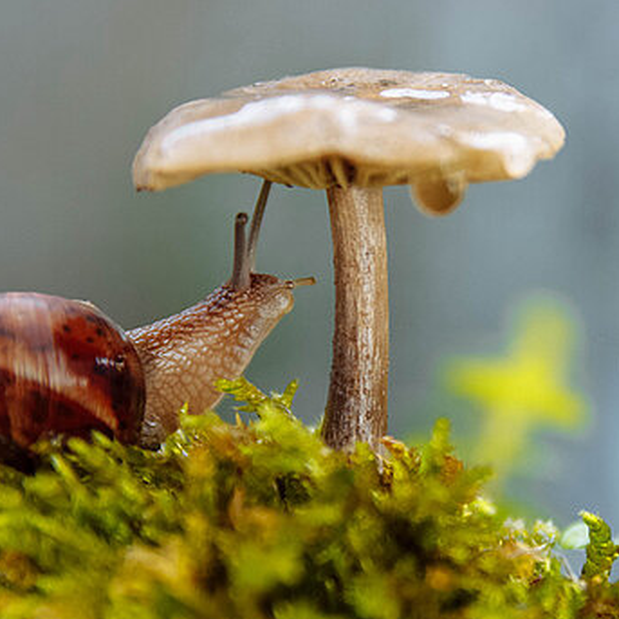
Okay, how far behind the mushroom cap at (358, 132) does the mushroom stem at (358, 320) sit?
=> About 1.4 in
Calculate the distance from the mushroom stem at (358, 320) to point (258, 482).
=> About 1.5 in
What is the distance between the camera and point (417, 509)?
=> About 4.5 in
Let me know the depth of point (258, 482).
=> About 4.8 in
